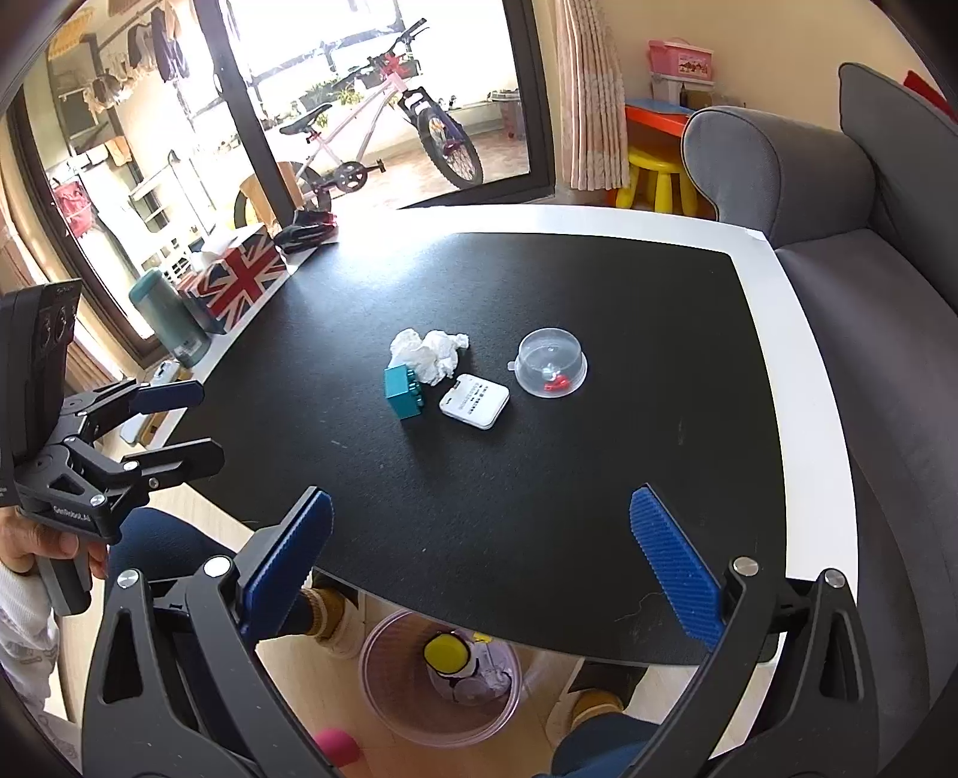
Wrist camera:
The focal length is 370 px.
1. how big is the teal block at (405, 389) lengthwise
I need it in m. Round it. Answer in JSON.
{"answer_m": 0.04}
2. Report the point-to-point distance between the pink bin at (396, 689) and the Union Jack box at (240, 270). I need it in m. Round it. Answer in JSON.
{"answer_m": 0.69}
3. Which one is deeper in the image, the crumpled white tissue at (429, 353) or the Union Jack box at (240, 270)? Answer in JSON.
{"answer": "Union Jack box"}
4. Say the depth of the teal block at (405, 389). I need it in m. Round it. Answer in JSON.
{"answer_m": 0.28}
5. Give me the direct distance from the teal block at (405, 389) to the crumpled white tissue at (429, 353). I need it in m. Round it. Answer in JSON.
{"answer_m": 0.04}
6. Please estimate how far the flat white packet at (475, 401) lies from the teal bottle at (168, 324). I need it in m. Round it. Answer in JSON.
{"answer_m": 0.46}
7. need width of the teal block at (405, 389)
I need it in m. Round it. Answer in JSON.
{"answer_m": 0.03}
